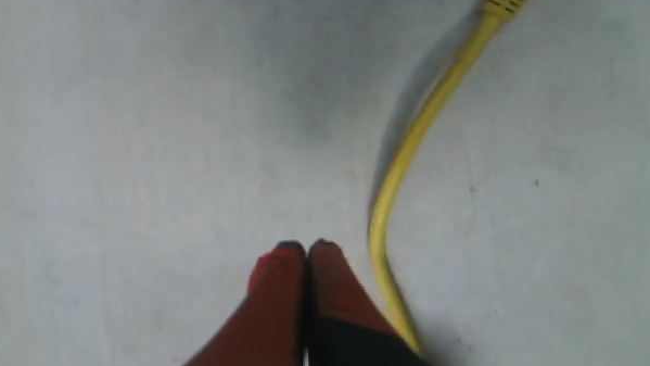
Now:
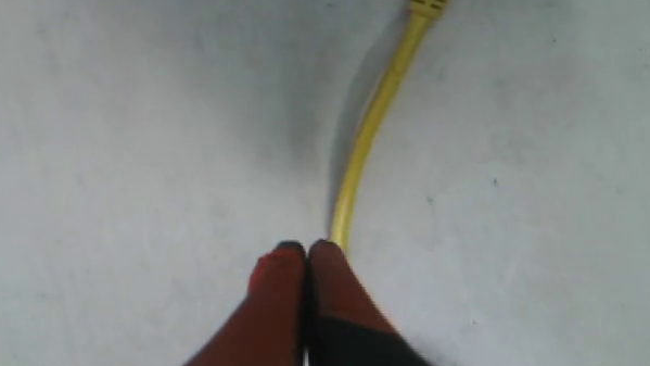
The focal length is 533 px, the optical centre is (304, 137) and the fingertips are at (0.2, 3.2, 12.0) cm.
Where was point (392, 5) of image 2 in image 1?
[466, 3]
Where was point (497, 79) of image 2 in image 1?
[554, 87]
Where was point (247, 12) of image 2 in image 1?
out of view
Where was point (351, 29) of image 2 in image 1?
[422, 20]
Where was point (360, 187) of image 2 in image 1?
[408, 174]
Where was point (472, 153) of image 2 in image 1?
[519, 152]
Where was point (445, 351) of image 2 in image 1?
[463, 335]
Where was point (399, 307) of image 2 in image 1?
[427, 288]
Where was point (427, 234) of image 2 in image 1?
[464, 221]
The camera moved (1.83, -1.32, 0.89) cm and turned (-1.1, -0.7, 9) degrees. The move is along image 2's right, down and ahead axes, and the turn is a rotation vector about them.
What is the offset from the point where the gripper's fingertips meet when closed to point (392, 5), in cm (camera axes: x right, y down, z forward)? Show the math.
Same point in image 1: (466, 3)
Lens distortion: small
Corrected for the turn = (466, 3) rotated by (1.1, 0.7, -9) degrees = (450, -33)
Parallax in x = 450 - 392 = 58 px
Pixels from centre = 450 - 304 = 146 px
Depth = (focal length * move right - pixels from centre * move ahead) / parallax = (533 * 1.83 - 146 * 0.89) / 58 = (975.39 - 129.94) / 58 = 845.45 / 58 = 14.6 cm
Right of the camera = (x - centre x) * depth / focal length = (392 - 304) * 14.6 / 533 = 2.4 cm
Down from the camera = (y - centre y) * depth / focal length = (5 - 137) * 14.6 / 533 = -3.6 cm
From the fingertips = (right, down, depth) - fingertips = (2.4, -3.6, 14.6) - (0.2, 3.2, 12.0) = (2.2, -6.8, 2.6) cm
Would closing now pinch that exact spot? no
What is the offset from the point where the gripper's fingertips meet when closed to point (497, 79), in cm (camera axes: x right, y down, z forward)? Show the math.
Same point in image 1: (554, 87)
Lens distortion: small
Corrected for the turn = (554, 87) rotated by (1.1, 0.7, -9) degrees = (551, 37)
Parallax in x = 551 - 497 = 54 px
Pixels from centre = 551 - 304 = 247 px
Depth = (focal length * move right - pixels from centre * move ahead) / parallax = (533 * 1.83 - 247 * 0.89) / 54 = (975.39 - 219.83) / 54 = 755.56 / 54 = 14.0 cm
Right of the camera = (x - centre x) * depth / focal length = (497 - 304) * 14.0 / 533 = 5.1 cm
Down from the camera = (y - centre y) * depth / focal length = (79 - 137) * 14.0 / 533 = -1.5 cm
From the fingertips = (right, down, depth) - fingertips = (5.1, -1.5, 14.0) - (0.2, 3.2, 12.0) = (4.9, -4.7, 2.0) cm
Would closing now pinch that exact spot? no
